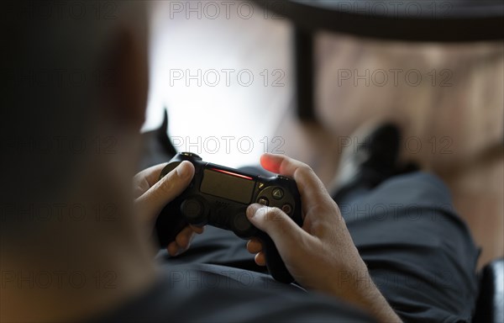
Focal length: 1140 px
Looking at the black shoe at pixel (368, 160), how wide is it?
9.5 centimetres.
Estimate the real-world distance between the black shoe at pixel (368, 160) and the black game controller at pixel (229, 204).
88.7 centimetres.
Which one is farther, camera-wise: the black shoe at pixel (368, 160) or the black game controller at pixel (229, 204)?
The black shoe.
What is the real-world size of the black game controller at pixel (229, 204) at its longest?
16.4 centimetres.
